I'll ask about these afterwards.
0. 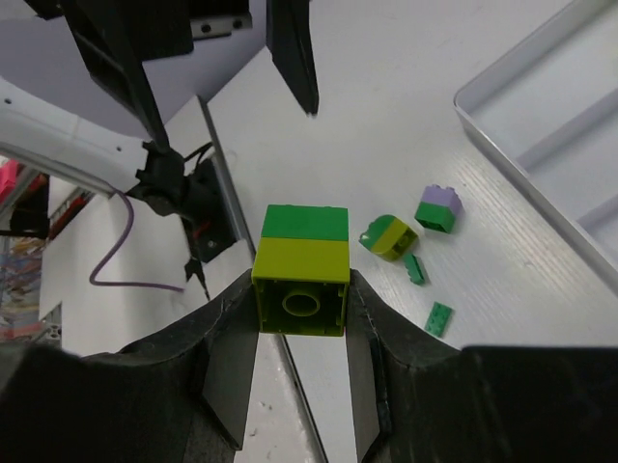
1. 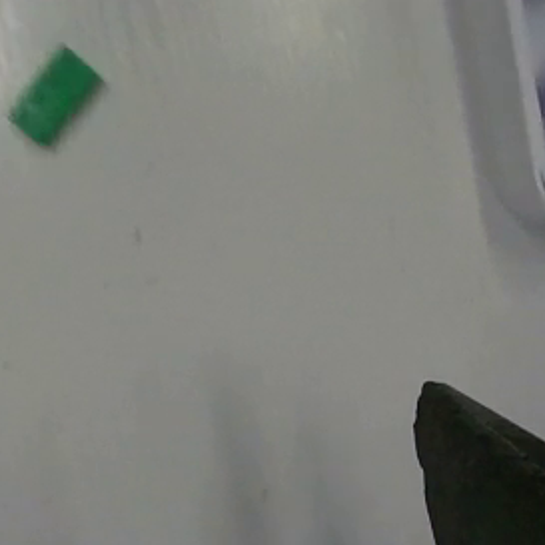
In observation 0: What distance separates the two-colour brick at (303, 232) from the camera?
13.8 cm
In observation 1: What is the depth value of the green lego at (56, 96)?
26.9 cm
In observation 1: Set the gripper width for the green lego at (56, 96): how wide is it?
2.0 cm
